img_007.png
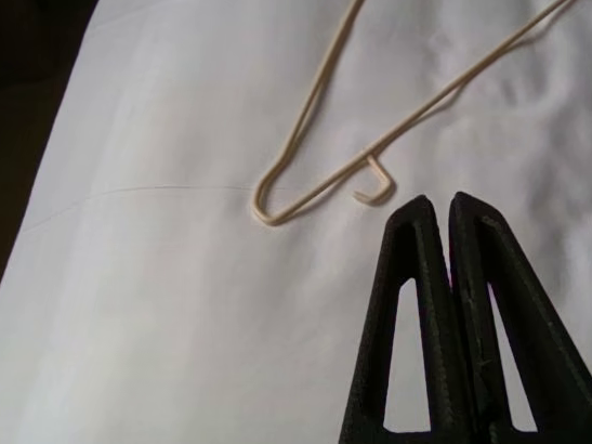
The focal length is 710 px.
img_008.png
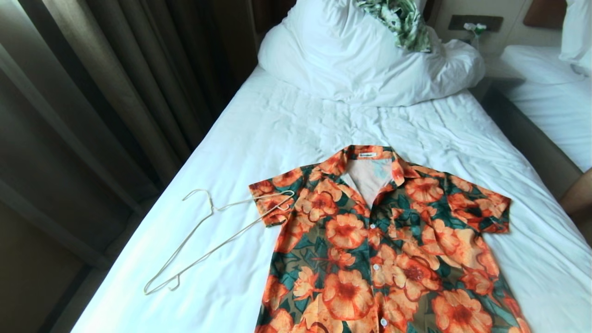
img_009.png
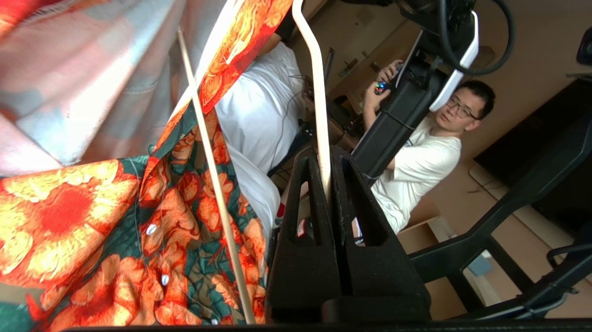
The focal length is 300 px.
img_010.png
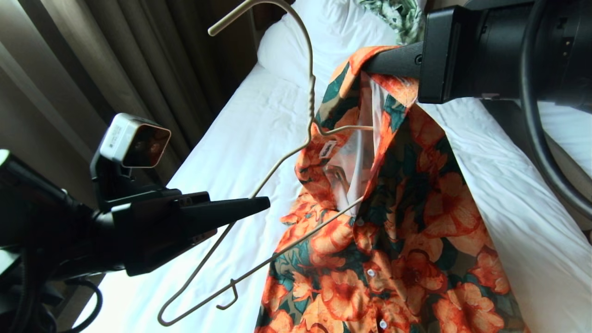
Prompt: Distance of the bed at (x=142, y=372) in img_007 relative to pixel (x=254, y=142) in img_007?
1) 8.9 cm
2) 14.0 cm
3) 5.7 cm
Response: 2

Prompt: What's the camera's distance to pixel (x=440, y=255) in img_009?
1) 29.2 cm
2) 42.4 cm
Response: 1

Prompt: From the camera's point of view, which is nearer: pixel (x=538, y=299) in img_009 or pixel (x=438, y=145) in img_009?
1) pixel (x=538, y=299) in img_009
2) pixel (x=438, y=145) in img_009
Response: 1

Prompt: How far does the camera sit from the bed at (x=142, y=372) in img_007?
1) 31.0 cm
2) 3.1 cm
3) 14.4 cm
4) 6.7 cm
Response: 1

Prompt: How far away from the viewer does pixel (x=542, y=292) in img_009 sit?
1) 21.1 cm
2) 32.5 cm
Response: 1

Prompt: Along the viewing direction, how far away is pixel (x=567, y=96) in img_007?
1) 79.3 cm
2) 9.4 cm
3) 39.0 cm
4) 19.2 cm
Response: 3

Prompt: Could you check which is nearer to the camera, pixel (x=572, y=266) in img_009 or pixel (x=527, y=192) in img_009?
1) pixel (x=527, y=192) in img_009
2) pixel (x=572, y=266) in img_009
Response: 2

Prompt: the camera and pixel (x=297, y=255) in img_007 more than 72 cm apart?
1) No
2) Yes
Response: 1

